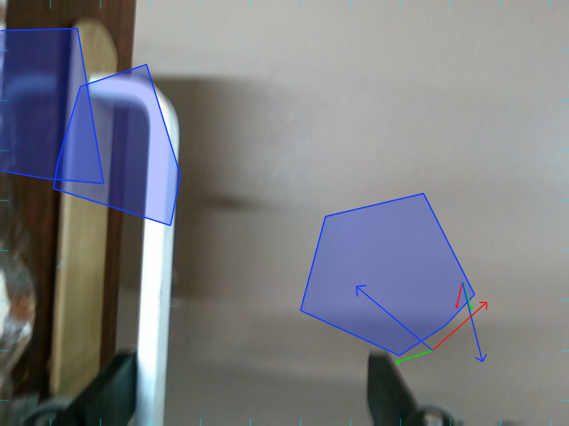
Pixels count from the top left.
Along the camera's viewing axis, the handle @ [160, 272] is 141 mm out.
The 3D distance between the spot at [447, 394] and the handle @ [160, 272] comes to 236 mm.
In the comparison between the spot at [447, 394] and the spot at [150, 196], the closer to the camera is the spot at [150, 196].
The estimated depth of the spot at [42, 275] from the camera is 128 mm.
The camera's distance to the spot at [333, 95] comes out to 284 mm.
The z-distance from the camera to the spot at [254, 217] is 288 mm.
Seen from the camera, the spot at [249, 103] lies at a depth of 289 mm.
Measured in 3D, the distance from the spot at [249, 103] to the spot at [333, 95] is 62 mm.
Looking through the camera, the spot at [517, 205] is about 272 mm away.
